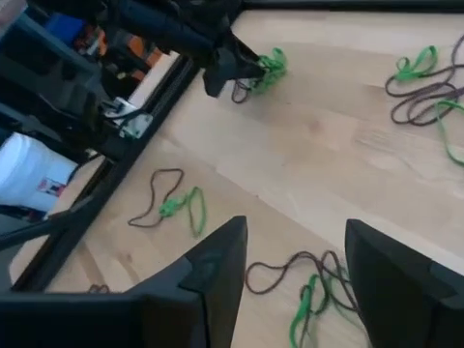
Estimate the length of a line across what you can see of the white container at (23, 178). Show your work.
True size ~ 40.8 cm
Edges: (8, 204), (44, 145)
Size in pixels = sqrt((44 - 8)**2 + (204 - 145)**2) = 69 px
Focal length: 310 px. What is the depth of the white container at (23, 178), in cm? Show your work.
Depth = focal length * true size / size in pixels = 310 * 40.8 / 69 = 183.3 cm
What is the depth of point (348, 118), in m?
0.375
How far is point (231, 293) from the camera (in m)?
0.080
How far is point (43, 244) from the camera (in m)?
0.614
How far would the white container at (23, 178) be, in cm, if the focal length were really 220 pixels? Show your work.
Depth = focal length * true size / size in pixels = 220 * 40.8 / 69 = 130.1 cm
